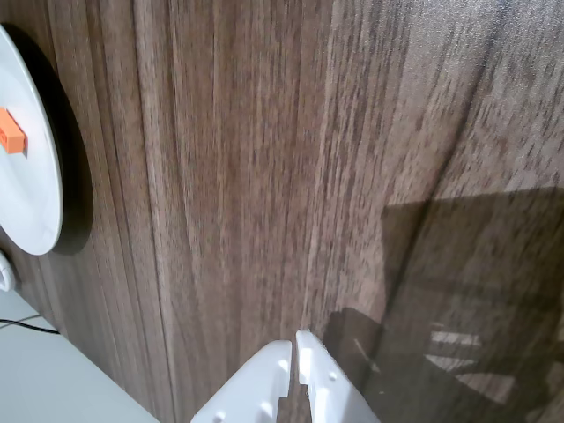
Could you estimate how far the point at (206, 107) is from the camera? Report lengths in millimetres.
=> 135
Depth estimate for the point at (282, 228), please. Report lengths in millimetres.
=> 132
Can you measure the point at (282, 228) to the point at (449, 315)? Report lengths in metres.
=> 0.068
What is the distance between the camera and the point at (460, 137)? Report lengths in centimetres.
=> 8.6
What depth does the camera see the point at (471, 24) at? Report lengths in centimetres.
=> 7.7
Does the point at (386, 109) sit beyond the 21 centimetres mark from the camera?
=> No.
